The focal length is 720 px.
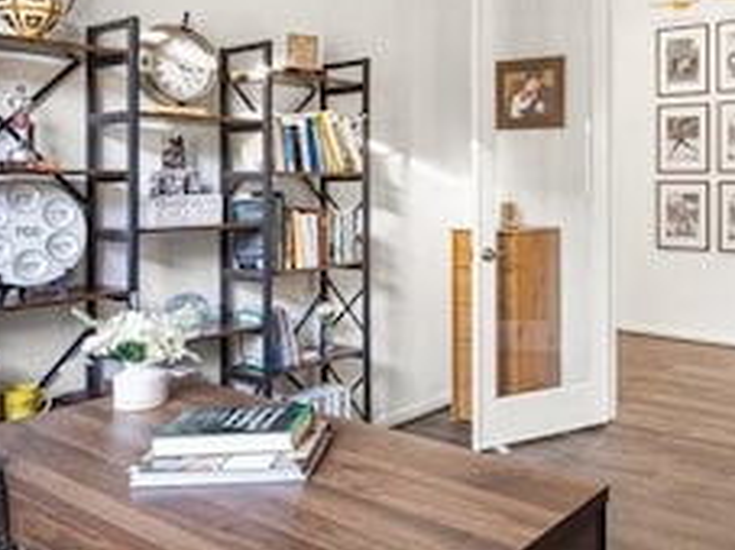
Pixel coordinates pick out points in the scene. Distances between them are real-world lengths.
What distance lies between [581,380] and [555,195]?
1000 millimetres

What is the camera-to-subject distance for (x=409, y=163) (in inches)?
156

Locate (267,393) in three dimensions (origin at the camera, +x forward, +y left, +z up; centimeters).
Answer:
(323, 34, -45)

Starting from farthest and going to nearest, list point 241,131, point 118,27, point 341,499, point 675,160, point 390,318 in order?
point 675,160, point 390,318, point 241,131, point 118,27, point 341,499

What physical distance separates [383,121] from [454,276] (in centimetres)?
96

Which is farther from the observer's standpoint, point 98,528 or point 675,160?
point 675,160

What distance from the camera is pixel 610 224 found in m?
3.67

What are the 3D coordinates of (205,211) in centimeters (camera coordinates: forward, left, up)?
(313, 58, 28)

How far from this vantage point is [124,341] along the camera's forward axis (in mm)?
2053

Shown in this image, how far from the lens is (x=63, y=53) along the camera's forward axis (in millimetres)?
2675

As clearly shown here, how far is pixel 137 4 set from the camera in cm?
297

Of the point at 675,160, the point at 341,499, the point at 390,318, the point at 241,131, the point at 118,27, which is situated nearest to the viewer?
the point at 341,499

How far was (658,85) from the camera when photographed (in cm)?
530

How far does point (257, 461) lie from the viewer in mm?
1511

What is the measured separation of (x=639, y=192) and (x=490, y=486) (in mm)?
4816

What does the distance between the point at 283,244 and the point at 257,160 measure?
0.38m

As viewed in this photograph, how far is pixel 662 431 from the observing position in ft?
12.0

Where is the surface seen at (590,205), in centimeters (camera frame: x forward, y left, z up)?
(372, -124, 38)

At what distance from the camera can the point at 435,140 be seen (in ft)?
13.3

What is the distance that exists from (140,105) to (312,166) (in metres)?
0.72

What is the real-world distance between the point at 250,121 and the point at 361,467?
195 centimetres

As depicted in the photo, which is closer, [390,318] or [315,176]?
[315,176]

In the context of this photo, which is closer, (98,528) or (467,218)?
(98,528)
